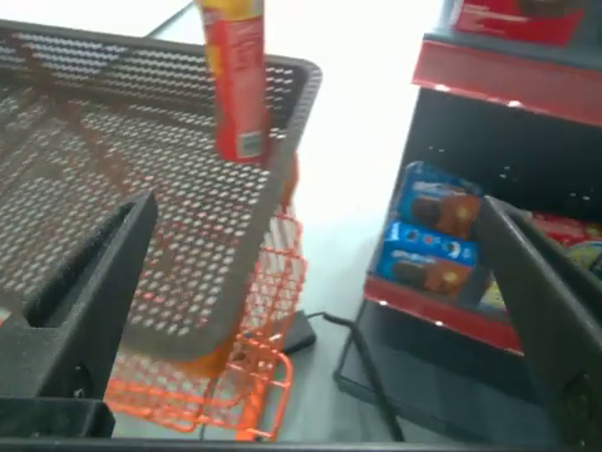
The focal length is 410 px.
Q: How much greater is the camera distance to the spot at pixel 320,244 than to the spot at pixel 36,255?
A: 99.8 centimeters
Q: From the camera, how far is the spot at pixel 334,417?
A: 101.6 centimeters
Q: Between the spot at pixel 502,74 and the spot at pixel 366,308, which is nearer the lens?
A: the spot at pixel 502,74
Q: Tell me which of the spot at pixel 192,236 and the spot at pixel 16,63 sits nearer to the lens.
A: the spot at pixel 192,236
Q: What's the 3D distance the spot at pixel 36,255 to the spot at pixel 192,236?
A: 14.9 centimeters
